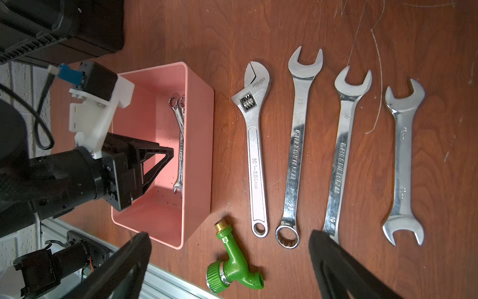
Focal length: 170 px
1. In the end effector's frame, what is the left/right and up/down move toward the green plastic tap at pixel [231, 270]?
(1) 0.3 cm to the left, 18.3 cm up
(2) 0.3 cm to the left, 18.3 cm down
2
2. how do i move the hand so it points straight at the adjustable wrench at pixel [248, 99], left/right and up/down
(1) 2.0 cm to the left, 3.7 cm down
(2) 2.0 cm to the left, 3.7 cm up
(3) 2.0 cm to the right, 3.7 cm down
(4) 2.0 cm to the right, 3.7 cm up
4
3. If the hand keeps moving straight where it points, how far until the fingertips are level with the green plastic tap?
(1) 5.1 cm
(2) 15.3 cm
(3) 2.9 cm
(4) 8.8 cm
4
